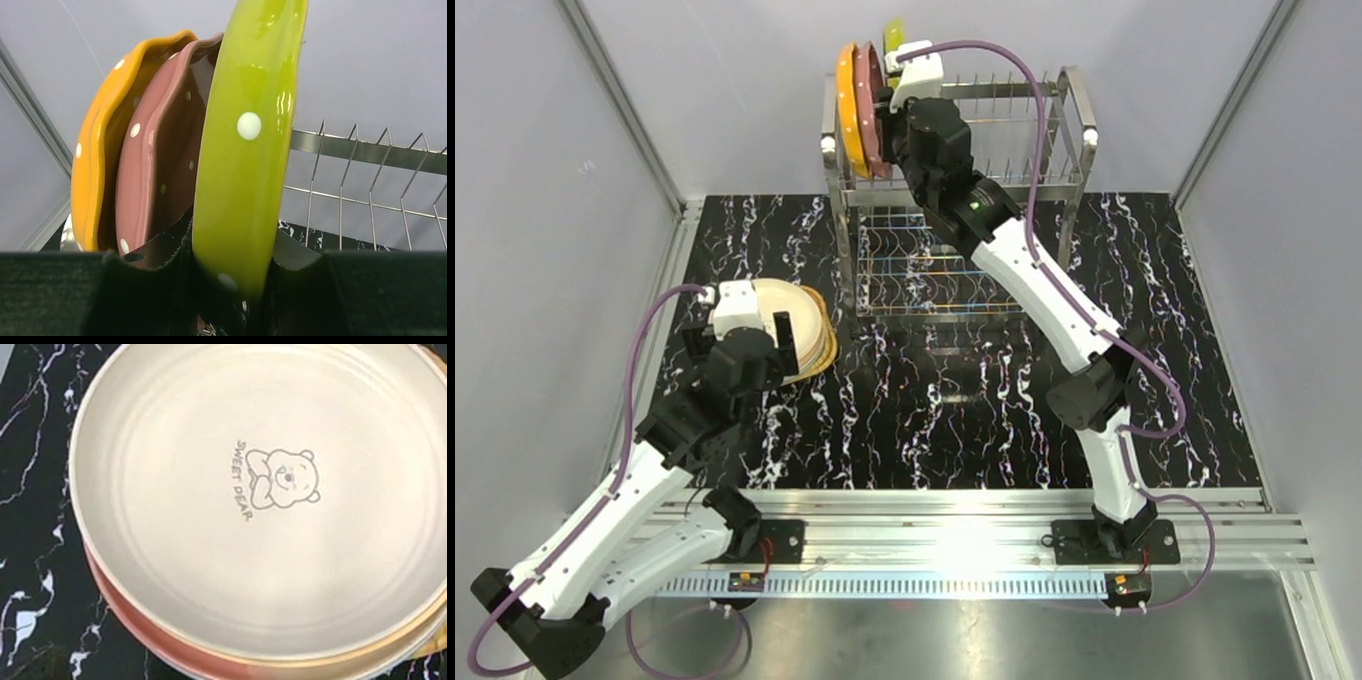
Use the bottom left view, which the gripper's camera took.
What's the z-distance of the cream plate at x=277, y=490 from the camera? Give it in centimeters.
I'd estimate 32.3 cm.

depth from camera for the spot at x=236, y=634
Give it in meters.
The spot at x=236, y=634 sits about 0.284 m away.

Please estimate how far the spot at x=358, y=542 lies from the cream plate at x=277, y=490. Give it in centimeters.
About 4.8 cm.

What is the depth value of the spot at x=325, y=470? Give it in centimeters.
I'd say 32.6 cm.

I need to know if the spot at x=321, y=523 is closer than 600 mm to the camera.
yes

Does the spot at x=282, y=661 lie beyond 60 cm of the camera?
no

